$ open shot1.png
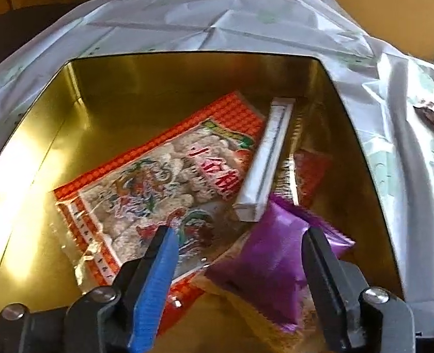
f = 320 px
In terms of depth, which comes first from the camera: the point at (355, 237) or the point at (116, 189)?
The point at (355, 237)

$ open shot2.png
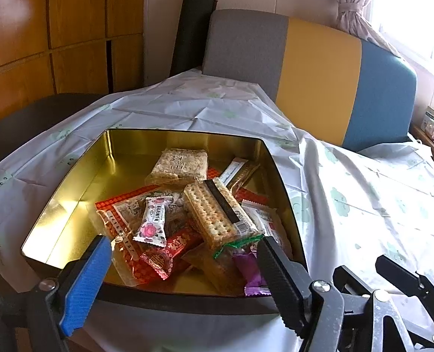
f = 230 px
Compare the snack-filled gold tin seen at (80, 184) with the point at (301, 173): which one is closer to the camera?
The snack-filled gold tin seen at (80, 184)

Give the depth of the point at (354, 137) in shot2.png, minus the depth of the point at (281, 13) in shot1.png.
469 millimetres

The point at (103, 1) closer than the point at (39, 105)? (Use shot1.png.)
No

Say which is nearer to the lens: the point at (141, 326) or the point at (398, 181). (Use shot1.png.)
The point at (141, 326)

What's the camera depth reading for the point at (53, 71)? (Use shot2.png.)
690 millimetres

